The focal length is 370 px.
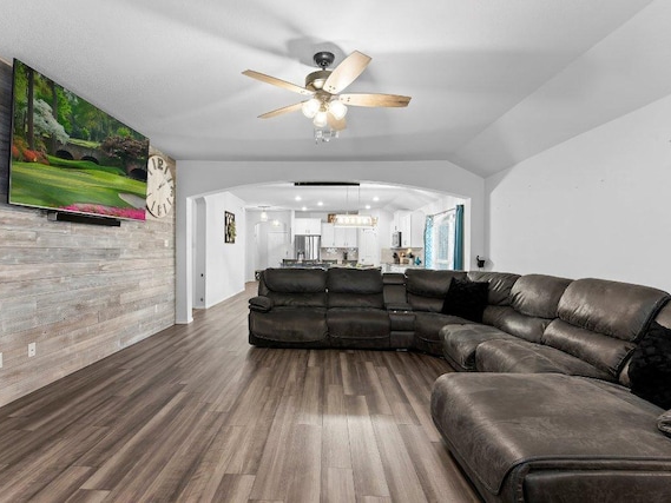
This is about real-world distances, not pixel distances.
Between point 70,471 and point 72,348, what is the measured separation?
1923 mm

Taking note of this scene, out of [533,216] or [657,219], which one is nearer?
[657,219]

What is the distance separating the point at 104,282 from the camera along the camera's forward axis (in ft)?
13.5

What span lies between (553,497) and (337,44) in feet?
9.18

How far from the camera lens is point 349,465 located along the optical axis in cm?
211

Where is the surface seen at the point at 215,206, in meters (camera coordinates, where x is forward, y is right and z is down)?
(8.01, -2.56, -0.96)

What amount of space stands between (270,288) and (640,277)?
155 inches

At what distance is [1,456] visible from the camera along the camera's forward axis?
7.22 ft

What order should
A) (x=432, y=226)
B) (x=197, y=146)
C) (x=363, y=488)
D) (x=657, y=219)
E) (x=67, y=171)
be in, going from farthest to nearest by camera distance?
1. (x=432, y=226)
2. (x=197, y=146)
3. (x=67, y=171)
4. (x=657, y=219)
5. (x=363, y=488)

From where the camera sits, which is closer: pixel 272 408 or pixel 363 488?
pixel 363 488

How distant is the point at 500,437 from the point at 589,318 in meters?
1.70

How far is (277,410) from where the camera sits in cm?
281

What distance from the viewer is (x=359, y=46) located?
103 inches

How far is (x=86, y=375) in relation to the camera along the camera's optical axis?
11.7 ft

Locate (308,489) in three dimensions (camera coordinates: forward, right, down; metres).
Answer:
(1.90, -0.14, 1.21)

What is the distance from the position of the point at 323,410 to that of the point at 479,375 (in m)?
1.19

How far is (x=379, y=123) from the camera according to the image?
167 inches

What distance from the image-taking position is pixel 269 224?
41.9ft

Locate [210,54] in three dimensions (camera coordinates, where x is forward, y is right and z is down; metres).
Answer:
(2.79, -0.93, -1.47)

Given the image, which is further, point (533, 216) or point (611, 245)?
point (533, 216)

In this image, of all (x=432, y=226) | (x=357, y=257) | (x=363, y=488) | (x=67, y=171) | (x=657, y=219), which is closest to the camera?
(x=363, y=488)

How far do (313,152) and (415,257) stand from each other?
5.07m

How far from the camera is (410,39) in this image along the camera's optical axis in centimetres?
253
